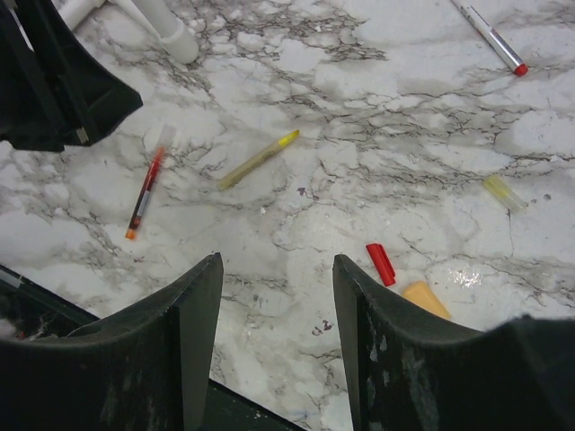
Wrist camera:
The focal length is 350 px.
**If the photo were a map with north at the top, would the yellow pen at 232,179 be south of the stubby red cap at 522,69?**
Yes

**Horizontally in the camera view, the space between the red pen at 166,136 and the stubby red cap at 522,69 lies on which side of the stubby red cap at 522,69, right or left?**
Left

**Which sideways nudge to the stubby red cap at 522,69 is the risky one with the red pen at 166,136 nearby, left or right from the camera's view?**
Left

